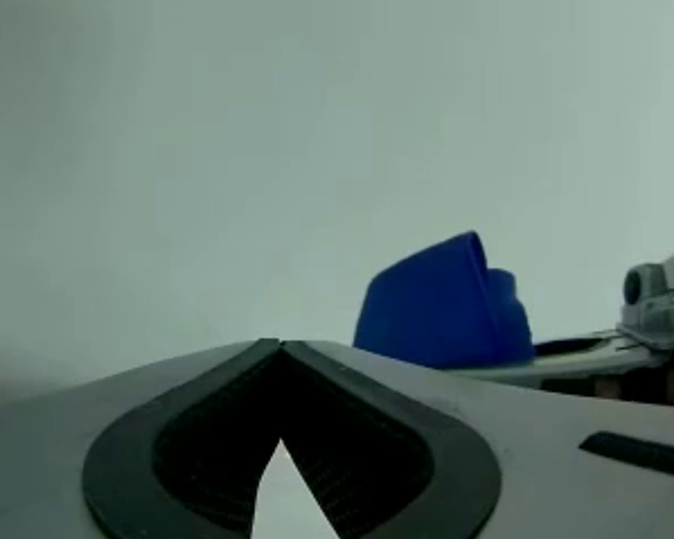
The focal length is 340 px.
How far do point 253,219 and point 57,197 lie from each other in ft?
0.917

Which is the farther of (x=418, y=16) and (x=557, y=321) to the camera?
(x=557, y=321)

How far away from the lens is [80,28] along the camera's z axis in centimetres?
25.9

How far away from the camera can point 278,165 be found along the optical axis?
17.55 inches

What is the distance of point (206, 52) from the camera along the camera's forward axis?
0.334 metres

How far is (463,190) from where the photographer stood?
1.941ft

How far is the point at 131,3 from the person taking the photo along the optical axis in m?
0.269

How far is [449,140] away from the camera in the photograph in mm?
530

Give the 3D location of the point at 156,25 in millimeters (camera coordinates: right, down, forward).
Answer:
(-209, -282, 295)

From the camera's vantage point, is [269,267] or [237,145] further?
[269,267]

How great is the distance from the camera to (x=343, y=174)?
0.490 metres

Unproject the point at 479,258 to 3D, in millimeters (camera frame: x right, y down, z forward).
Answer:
(80, -4, 193)

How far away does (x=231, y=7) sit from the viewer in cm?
31.5

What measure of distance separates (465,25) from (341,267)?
43.6cm

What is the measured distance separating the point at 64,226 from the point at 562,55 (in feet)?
2.986

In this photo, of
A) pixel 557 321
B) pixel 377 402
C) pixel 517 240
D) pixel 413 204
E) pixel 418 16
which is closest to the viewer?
pixel 377 402

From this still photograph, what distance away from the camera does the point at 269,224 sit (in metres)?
0.487

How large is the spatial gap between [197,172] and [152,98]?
0.377 ft

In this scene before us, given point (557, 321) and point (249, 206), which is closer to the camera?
point (249, 206)

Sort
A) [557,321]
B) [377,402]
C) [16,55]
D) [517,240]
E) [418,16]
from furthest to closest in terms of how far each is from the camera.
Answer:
[557,321] → [517,240] → [418,16] → [16,55] → [377,402]

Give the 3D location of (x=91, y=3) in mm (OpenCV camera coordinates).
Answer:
(-282, -300, 249)

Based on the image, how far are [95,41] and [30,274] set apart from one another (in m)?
0.355

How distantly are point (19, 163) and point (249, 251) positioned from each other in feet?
1.150
